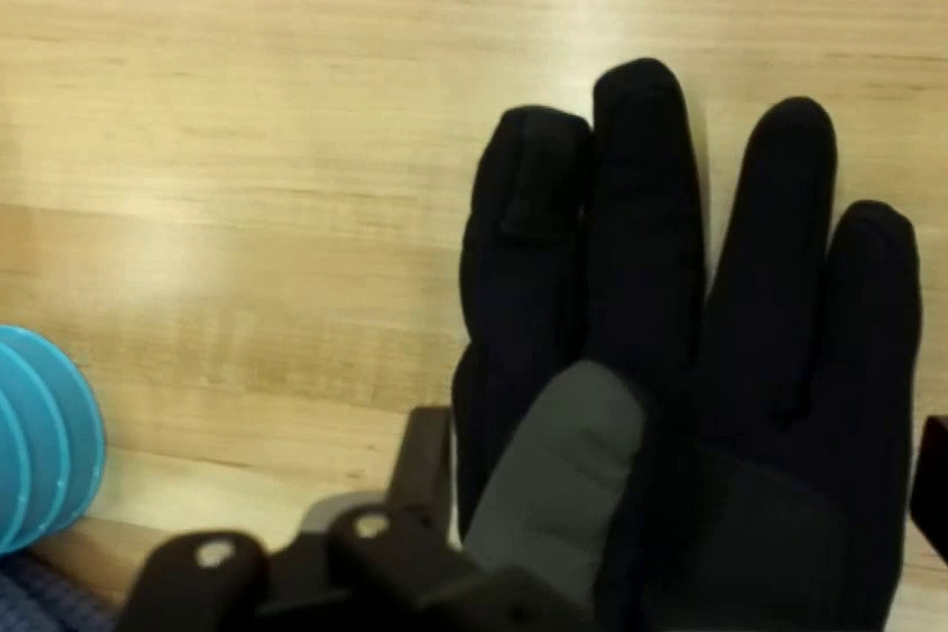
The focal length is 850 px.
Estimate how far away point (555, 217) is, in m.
0.219
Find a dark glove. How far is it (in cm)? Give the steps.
Position in the image: (741, 501)
Edges: (471, 339), (914, 365)
Size in the image = √((914 − 471)² + (365 − 339)²) = 444 px
True size ≈ 11.2 cm
Depth = focal length × true size ÷ size in the image = 850 × 11.2 ÷ 444 = 21.4 cm
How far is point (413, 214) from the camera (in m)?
0.258
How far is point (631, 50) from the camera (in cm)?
23.6
